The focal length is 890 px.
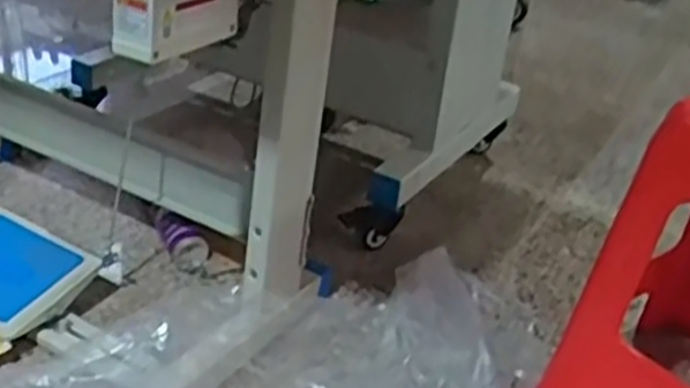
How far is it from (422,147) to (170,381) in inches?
26.64

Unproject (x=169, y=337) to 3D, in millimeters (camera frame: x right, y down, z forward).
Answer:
(-224, 183, 1132)

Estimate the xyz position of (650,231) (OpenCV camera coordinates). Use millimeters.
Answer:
(384, 46, 1152)

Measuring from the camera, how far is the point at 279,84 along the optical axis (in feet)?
3.633

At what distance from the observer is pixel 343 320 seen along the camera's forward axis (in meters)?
1.336

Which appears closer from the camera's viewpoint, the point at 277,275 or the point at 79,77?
the point at 277,275

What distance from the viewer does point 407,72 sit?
1.451 meters

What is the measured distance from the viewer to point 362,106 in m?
1.588

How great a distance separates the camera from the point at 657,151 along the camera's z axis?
1061 mm

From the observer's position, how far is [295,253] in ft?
4.231

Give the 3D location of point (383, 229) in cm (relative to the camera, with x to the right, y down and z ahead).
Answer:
(6.5, 6.0, 153.0)

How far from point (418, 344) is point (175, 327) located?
34.3 centimetres

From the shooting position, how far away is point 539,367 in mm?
1267

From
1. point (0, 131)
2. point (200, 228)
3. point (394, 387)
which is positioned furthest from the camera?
point (0, 131)

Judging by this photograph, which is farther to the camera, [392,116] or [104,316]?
[392,116]

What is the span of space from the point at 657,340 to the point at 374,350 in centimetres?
45.0

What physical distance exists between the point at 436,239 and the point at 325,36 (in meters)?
0.582

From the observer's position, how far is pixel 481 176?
175.8 centimetres

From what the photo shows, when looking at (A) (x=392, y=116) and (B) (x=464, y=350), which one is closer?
(B) (x=464, y=350)

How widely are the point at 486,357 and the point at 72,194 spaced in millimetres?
784

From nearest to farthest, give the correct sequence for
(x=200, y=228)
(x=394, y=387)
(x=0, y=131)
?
(x=394, y=387), (x=200, y=228), (x=0, y=131)

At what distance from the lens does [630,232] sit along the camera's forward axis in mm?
1175

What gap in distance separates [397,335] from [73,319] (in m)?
0.466
